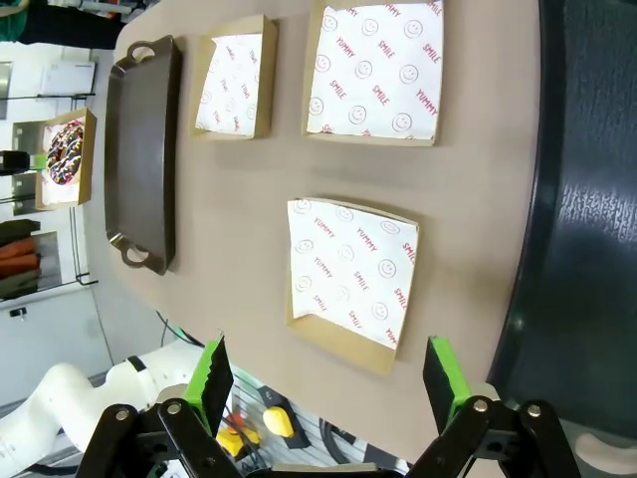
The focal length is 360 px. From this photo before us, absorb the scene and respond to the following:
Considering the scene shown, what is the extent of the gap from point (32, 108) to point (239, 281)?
13.137 ft

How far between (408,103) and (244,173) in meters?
0.224

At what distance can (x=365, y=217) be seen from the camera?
320 millimetres

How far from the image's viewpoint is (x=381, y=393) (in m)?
0.361

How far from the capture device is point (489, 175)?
26.2 cm

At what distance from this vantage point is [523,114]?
0.769 ft

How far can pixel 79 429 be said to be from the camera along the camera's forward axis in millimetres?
503

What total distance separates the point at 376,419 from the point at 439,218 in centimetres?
23.4

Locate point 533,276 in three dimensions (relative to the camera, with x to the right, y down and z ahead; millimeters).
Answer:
(164, 22, 242)

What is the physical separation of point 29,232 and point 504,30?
4003 mm

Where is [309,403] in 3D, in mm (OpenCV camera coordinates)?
(-14, 199, 432)

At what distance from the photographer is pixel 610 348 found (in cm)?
20.9

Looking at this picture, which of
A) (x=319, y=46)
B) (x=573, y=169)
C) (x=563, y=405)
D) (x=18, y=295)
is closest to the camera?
(x=573, y=169)

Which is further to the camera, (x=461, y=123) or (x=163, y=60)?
(x=163, y=60)

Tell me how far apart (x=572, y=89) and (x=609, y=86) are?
0.031 meters

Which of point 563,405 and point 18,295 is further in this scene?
point 18,295

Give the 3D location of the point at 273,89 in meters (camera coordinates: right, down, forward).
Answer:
(-0.053, -0.179, 0.379)

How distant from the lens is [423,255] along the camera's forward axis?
310mm

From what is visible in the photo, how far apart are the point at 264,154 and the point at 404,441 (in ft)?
1.189

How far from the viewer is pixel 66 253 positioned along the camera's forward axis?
3236mm

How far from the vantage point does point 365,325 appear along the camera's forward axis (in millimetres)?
357

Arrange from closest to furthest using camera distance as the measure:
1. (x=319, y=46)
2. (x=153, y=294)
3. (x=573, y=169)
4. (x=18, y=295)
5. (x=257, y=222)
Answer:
(x=573, y=169)
(x=319, y=46)
(x=257, y=222)
(x=153, y=294)
(x=18, y=295)

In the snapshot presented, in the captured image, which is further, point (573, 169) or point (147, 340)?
point (147, 340)
